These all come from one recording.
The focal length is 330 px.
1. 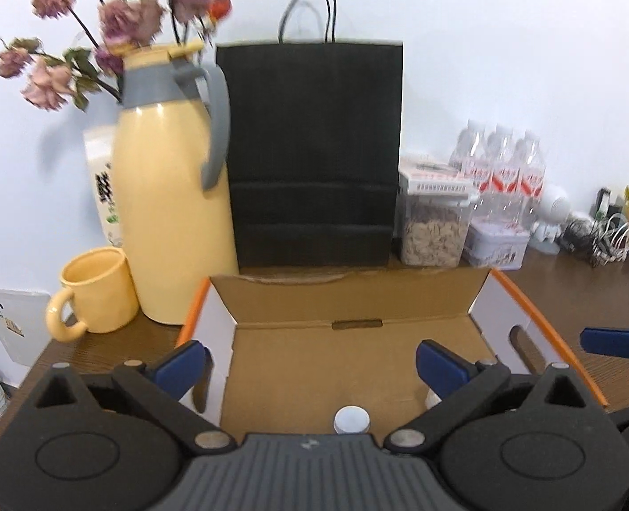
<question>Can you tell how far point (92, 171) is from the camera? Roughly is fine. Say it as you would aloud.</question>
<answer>Fourteen inches.</answer>
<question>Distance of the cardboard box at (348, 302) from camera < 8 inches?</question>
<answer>Nope.</answer>
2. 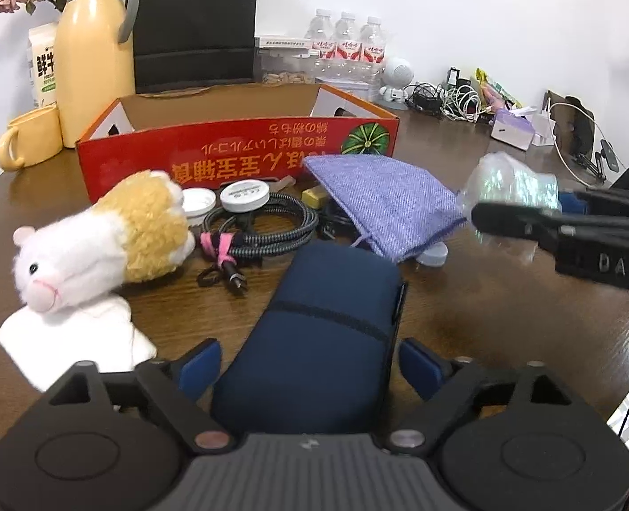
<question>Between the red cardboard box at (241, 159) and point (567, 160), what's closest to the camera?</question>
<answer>The red cardboard box at (241, 159).</answer>
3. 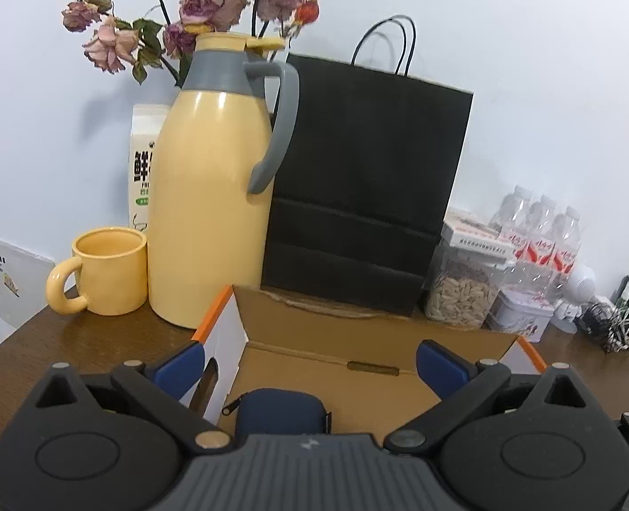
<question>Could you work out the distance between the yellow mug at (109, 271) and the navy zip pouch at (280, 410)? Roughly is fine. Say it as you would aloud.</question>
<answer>Nine inches.</answer>
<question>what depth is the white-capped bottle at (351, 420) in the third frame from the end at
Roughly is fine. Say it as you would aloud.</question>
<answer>Ten inches.</answer>
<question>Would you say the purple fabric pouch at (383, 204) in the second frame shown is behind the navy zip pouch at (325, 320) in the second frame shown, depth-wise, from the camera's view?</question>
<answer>Yep.</answer>
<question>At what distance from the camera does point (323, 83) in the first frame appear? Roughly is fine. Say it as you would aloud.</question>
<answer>Sixteen inches.</answer>
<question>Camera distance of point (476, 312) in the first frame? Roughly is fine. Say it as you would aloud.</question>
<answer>Fifteen inches.</answer>
